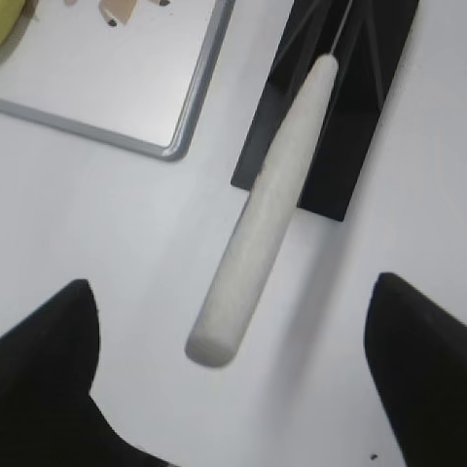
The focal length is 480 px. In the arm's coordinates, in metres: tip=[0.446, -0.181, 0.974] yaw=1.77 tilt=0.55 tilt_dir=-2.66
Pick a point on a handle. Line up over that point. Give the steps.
Handle: pixel (252, 250)
Where the gripper would land: (254, 299)
Offset right in the image ≈ 0.000 m
Offset up in the image ≈ 0.018 m
Image right, in the arm's axes = (cos(yaw), sin(yaw)) = (cos(1.77), sin(1.77)) = (-0.198, 0.980)
Image up, in the arm's axes = (-sin(yaw), cos(yaw)) = (-0.980, -0.198)
Move = offset right × image right + offset up × image up = 0.000 × (-0.198, 0.980) + 0.018 × (-0.980, -0.198) = (-0.018, -0.004) m
Goal = tip + move = (0.446, -0.181) + (-0.018, -0.004) = (0.428, -0.185) m
Length of the move = √((-0.018)² + (-0.004)²) = 0.018 m
Lined up already (within 0.02 m)? 0.018 < 0.02, so yes
